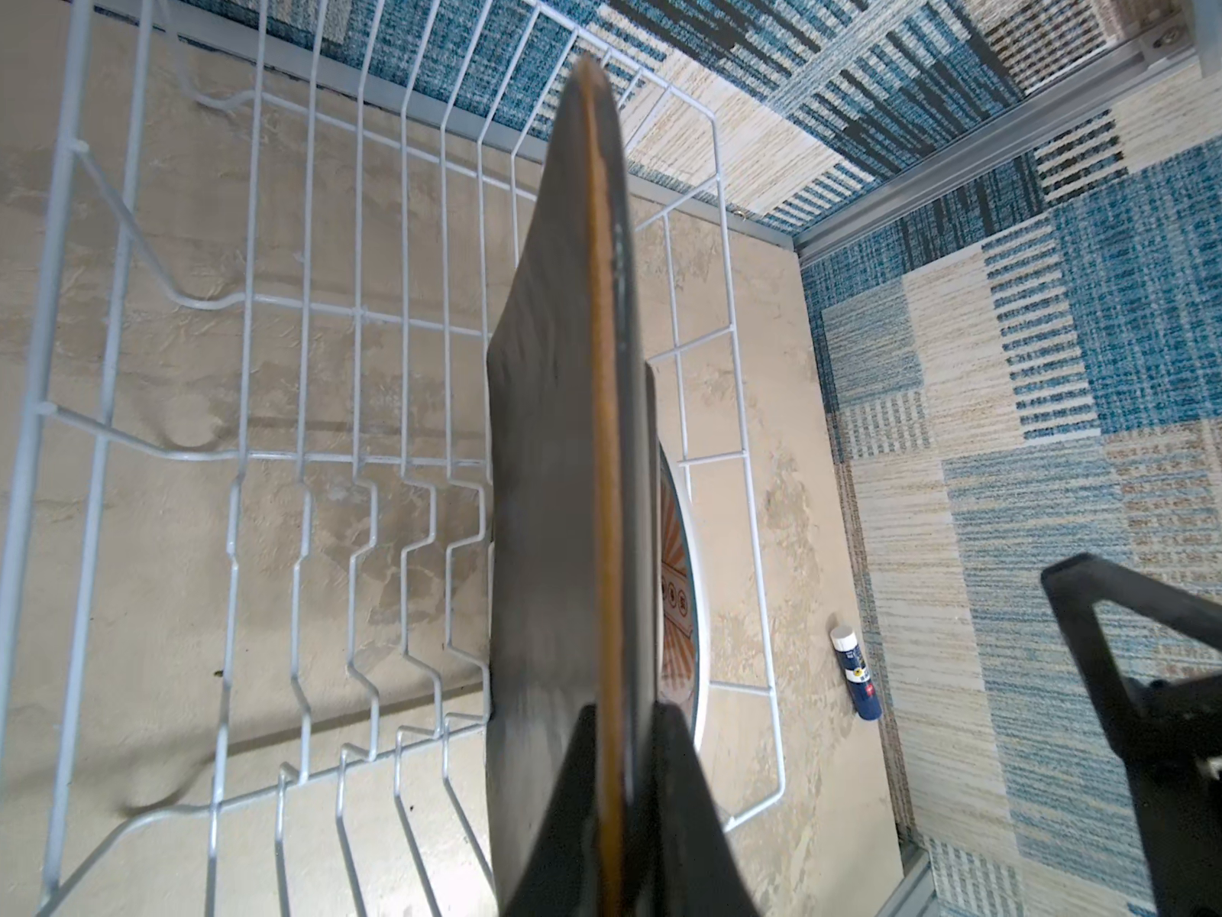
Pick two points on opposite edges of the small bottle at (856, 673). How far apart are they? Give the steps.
Physical size ≈ 10.4 cm
Opposite edges: (841, 626), (872, 720)
Size in pixels = √((872 − 841)² + (720 − 626)²) = 99 px
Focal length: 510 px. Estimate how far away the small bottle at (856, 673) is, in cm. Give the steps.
Depth = focal length × physical size / size in pixels = 510 × 10.4 / 99 = 53.6 cm
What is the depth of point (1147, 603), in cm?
14.6
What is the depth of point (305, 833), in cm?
26.0
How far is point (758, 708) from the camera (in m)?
0.480
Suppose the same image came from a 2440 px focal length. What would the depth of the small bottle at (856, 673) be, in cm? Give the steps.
Depth = focal length × physical size / size in pixels = 2440 × 10.4 / 99 = 256.3 cm
